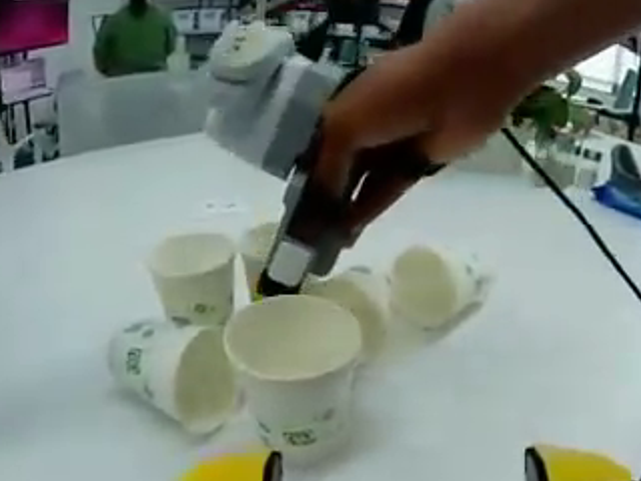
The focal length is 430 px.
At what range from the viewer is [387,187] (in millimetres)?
269

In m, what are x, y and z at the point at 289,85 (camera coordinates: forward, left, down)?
(0.216, 0.019, -0.082)

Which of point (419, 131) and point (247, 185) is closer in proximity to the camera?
point (419, 131)

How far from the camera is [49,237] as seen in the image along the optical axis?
550 millimetres

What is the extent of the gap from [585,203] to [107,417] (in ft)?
2.748

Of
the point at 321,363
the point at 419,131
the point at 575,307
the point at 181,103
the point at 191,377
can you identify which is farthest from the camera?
the point at 181,103

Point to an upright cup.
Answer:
[295, 367]

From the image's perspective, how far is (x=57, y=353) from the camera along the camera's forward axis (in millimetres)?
330

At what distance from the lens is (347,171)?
23.6cm

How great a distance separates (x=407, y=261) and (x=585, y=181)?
2.170 feet

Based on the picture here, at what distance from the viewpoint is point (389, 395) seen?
0.300m

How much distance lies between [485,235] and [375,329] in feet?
1.052

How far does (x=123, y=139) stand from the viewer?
105.5cm

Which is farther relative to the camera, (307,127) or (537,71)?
(307,127)

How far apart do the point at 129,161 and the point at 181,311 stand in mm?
728

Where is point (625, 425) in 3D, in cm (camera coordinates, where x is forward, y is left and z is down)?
(24.1, -23.0, 14.5)

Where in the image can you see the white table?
(11, 437)

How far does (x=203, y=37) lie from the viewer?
426.8cm

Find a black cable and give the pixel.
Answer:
[615,265]

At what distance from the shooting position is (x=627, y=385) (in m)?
0.280
